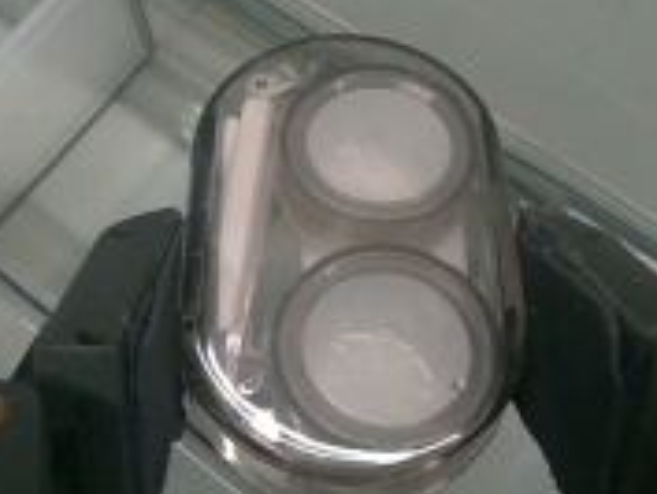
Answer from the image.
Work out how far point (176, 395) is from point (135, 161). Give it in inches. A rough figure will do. The distance is about 4 inches.
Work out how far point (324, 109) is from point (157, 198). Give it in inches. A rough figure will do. The distance is about 3 inches.
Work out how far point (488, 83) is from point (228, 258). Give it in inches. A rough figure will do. The distance is about 4 inches.
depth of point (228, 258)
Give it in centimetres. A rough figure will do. It's about 9 centimetres away.
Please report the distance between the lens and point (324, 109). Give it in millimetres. 99 millimetres.
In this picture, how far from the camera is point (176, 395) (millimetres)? About 90 millimetres.
